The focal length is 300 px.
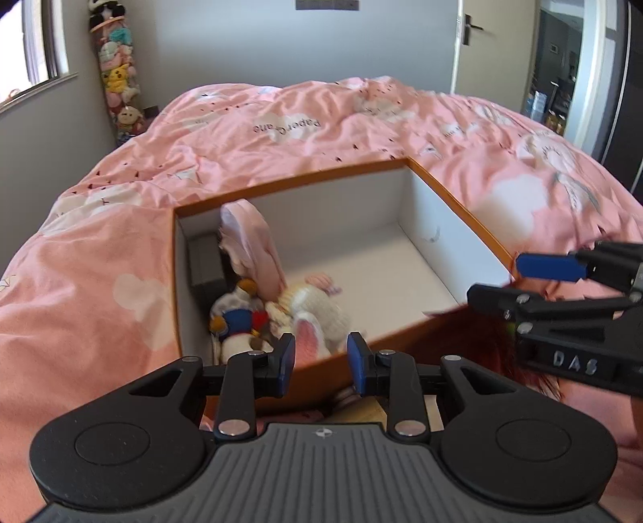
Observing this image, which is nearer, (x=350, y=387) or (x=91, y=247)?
(x=350, y=387)

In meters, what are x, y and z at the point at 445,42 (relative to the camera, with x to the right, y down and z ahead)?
(0.919, -1.686, 1.619)

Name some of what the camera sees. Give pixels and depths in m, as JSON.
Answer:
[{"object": "dark grey rectangular case", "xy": [207, 266], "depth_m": 0.295}, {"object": "cardboard box", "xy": [454, 225], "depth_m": 0.316}]

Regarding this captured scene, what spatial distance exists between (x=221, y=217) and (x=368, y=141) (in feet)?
1.550

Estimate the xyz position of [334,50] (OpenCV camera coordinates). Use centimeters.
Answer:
(9.0, -153.2, 170.5)

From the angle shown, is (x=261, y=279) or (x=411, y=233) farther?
(x=411, y=233)

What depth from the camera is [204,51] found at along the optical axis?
1584 millimetres

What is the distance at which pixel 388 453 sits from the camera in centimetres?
5.2

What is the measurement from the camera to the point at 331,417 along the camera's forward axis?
0.735 ft

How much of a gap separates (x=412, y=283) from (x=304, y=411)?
0.216 m

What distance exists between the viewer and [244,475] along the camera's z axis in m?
0.045

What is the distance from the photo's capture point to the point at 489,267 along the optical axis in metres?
0.280

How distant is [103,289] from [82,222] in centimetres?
15.4

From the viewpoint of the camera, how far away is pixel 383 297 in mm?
357

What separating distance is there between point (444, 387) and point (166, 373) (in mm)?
89

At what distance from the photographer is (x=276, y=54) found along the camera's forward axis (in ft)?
5.552

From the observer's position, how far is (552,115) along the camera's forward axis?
109.09 inches

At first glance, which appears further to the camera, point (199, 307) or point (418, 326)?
point (199, 307)
